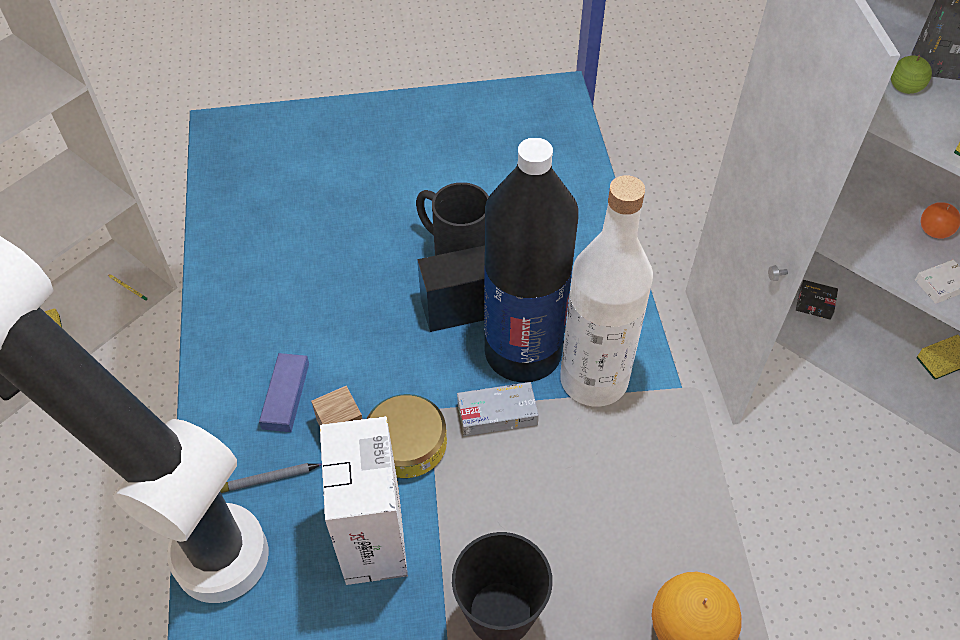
(1) Estimate the camera's range to point (538, 588).
Solution: The range from the camera to point (538, 588) is 34.4 inches.
(2) Is distance camera to the block at (284, 392) smaller than 20 inches?
Solution: no
(3) Depth of the cup at (501, 585) from the viewer?
Solution: Seen from the camera, the cup at (501, 585) lies at a depth of 36.2 inches.
(4) Need depth of the can at (413, 433) from the camera.
Solution: The picture puts the can at (413, 433) at a depth of 38.6 inches.
(5) From where this photo was taken, how far away is the box at (497, 409)?
Solution: Along the camera's viewing axis, the box at (497, 409) is 39.9 inches out.
